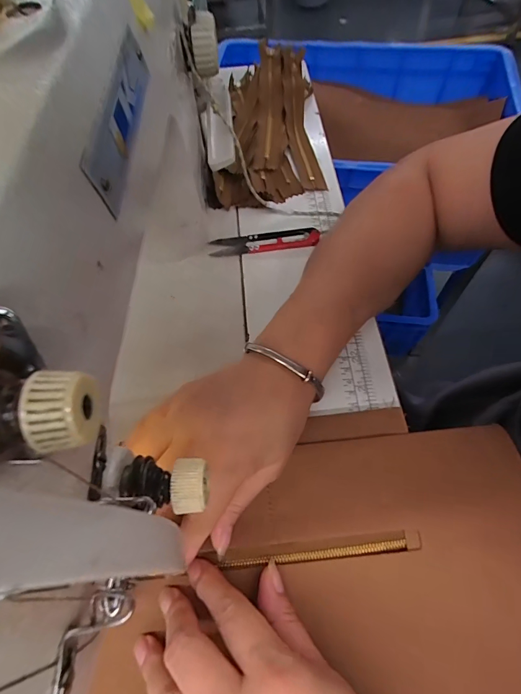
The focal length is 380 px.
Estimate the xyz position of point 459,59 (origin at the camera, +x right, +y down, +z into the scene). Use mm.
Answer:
(352, -507, 665)

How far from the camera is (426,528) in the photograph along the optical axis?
240 millimetres

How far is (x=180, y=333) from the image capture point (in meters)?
0.326

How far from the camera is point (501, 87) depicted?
749 millimetres

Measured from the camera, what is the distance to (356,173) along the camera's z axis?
0.516 metres

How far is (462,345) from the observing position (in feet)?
3.543

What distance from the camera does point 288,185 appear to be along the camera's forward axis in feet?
1.311

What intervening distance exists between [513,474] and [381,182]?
0.786 feet

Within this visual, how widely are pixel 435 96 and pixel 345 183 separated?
16.71 inches

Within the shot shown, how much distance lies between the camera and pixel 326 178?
40.3 centimetres

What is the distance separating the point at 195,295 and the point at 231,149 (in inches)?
5.16

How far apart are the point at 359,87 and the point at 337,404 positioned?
676mm

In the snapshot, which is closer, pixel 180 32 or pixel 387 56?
pixel 180 32

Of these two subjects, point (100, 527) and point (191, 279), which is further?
point (191, 279)

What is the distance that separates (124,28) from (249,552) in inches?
11.29

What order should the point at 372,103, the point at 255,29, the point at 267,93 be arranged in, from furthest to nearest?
the point at 255,29 > the point at 372,103 > the point at 267,93

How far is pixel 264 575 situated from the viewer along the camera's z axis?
22.5cm

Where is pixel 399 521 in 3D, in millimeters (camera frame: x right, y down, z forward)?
(89, 113, 243)

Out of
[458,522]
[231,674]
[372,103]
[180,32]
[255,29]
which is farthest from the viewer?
[255,29]

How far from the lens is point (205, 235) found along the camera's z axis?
363 millimetres

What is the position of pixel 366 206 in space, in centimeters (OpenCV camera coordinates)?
(8.7, -11.6, 31.1)

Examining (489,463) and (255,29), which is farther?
(255,29)

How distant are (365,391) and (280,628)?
164 millimetres
